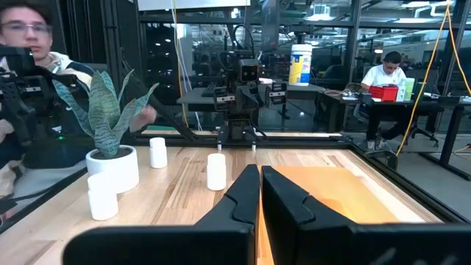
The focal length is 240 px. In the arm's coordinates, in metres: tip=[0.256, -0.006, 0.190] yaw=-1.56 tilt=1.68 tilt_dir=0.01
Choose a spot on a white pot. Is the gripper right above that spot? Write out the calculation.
White pot: pixel (121, 168)
Going straight down, the gripper lands: below the image
Error right in the image: about -0.246 m
Error up in the image: about 0.347 m
Image right, in the arm's axes = (cos(yaw), sin(yaw)) = (cos(-1.56), sin(-1.56)) = (0.011, -1.000)
Image up, in the arm's axes = (-sin(yaw), cos(yaw)) = (1.000, 0.011)
Move = error right * image right + error up * image up = -0.246 * (0.011, -1.000) + 0.347 * (1.000, 0.011) = (0.344, 0.250) m
New position = tip + move = (0.256, -0.006) + (0.344, 0.250) = (0.600, 0.244) m
Distance to move = sqrt(0.344^2 + 0.250^2) = 0.425 m
Lined up (within 0.02 m)? 0.425 >= 0.02, so no
